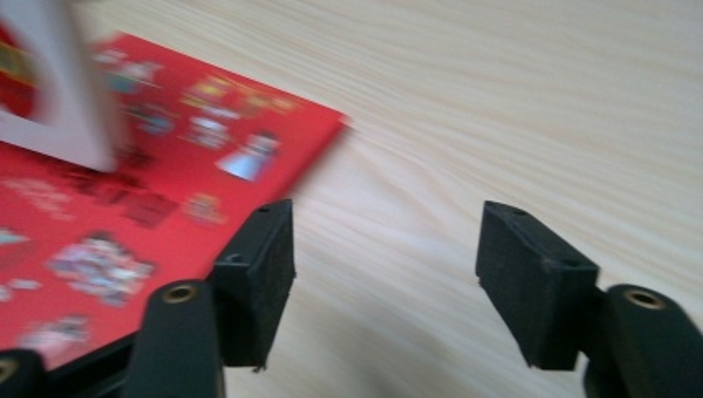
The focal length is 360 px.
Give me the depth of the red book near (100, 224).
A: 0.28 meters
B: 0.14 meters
B
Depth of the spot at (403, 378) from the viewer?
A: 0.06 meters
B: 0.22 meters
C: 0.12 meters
C
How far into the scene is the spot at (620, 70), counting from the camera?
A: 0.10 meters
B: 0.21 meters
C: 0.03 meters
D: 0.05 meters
B
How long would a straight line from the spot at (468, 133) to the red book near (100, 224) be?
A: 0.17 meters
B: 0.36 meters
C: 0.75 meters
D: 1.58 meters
A
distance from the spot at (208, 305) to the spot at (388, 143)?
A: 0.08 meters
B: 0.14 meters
B
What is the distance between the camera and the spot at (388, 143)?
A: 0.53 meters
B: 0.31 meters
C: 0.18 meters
C
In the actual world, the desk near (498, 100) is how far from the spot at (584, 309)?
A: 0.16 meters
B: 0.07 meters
A
